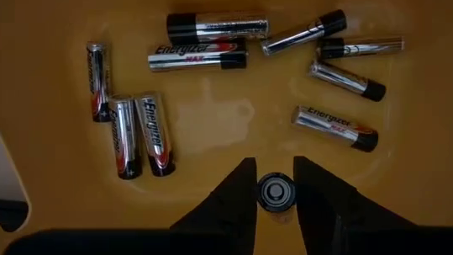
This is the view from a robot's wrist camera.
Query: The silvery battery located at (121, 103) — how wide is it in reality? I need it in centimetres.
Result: Approx. 1.3 cm.
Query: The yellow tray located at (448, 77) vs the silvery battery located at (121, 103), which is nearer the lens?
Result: The yellow tray.
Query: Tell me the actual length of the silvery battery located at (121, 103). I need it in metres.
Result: Approx. 0.049 m.
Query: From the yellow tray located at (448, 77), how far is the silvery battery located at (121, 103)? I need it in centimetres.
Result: Approx. 16.1 cm.
